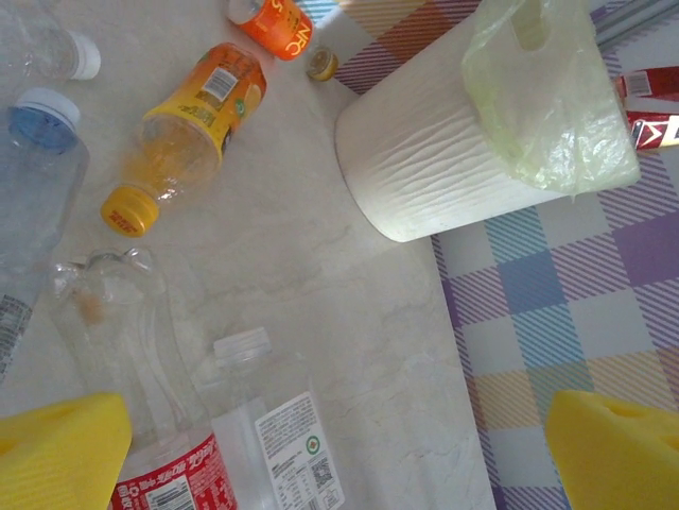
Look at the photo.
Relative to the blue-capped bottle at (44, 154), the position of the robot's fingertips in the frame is lower.
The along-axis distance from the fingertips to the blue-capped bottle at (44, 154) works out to 6.4 inches.
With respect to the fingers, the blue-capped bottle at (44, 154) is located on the left.
